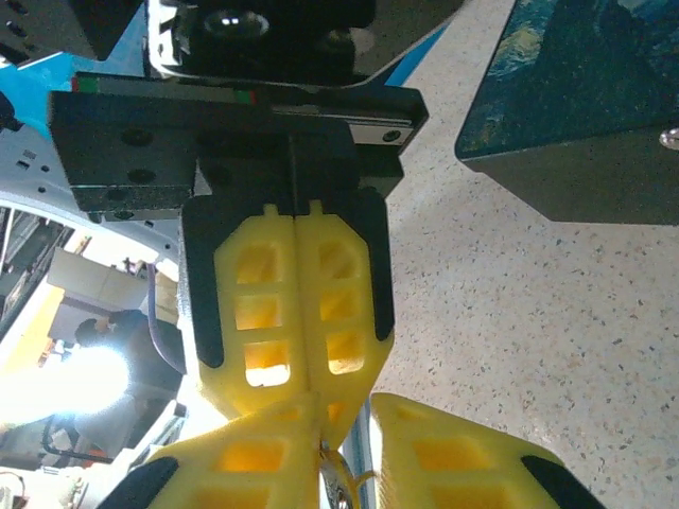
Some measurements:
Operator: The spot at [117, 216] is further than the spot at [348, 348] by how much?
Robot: About 1.1 in.
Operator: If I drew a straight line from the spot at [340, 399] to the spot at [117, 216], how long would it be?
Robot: About 3.7 in.
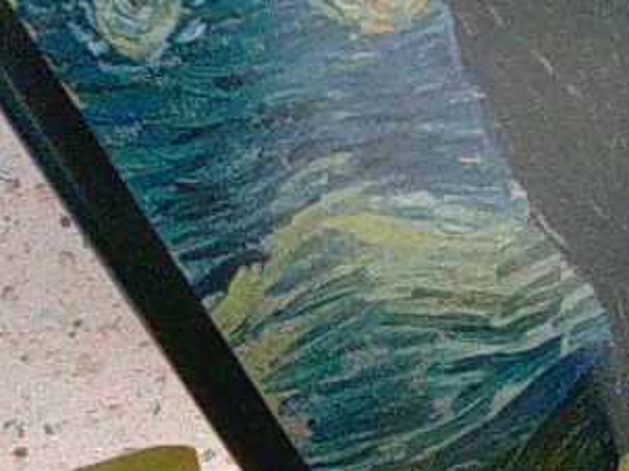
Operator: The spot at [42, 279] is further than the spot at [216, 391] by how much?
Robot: About 2.9 in.
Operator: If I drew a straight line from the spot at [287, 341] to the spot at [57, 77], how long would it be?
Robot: About 1.3 in.
